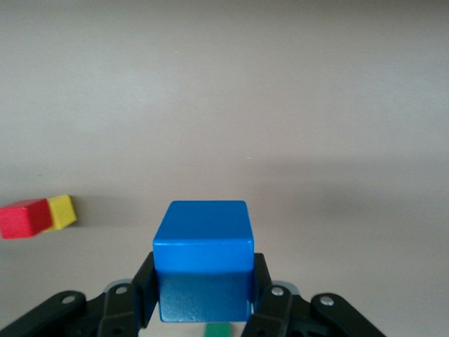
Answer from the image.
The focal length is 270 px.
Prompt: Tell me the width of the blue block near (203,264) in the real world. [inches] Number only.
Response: 1.9

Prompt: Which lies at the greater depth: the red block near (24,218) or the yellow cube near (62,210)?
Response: yellow cube

